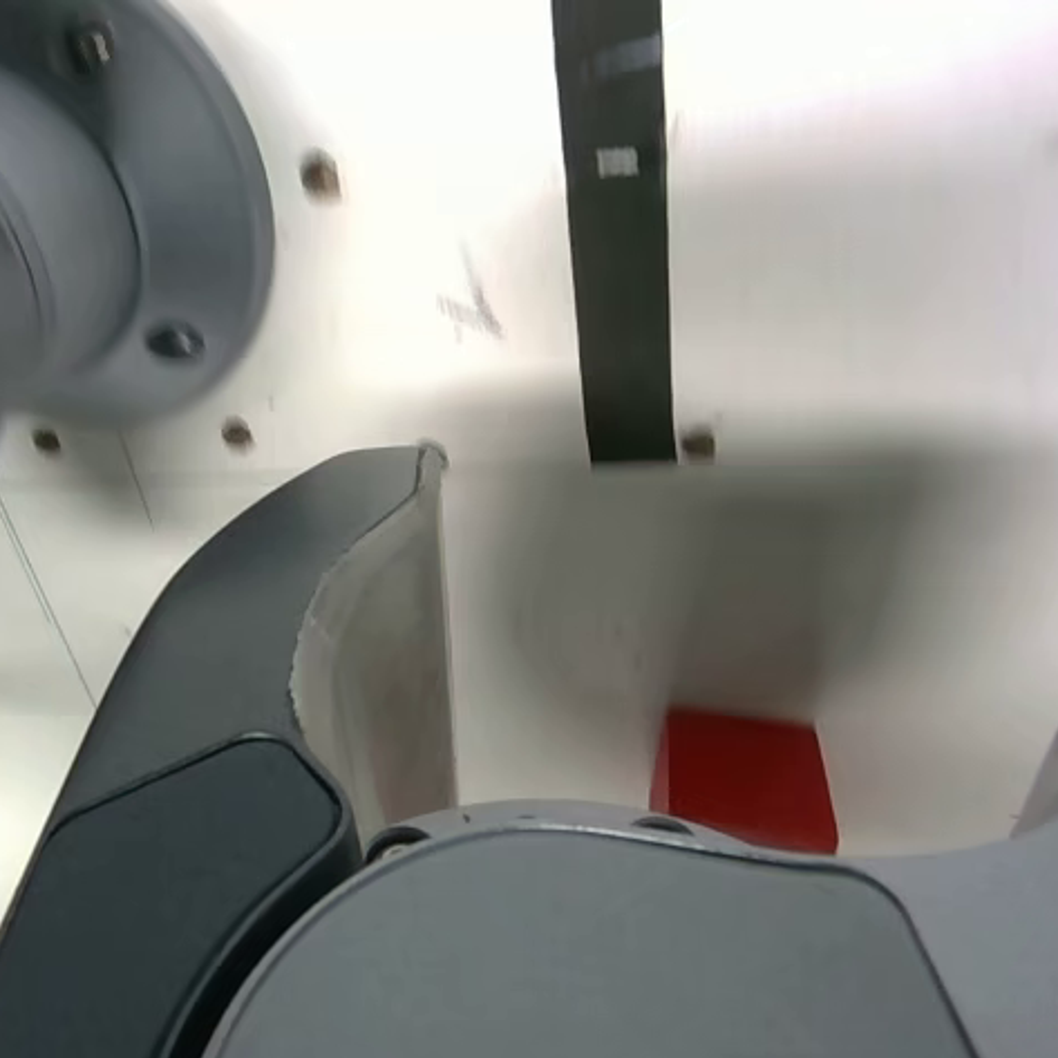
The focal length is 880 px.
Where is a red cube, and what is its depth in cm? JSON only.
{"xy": [748, 775], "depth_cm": 22.5}
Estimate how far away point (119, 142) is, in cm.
17.5
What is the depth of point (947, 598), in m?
0.209
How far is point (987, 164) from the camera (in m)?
0.160
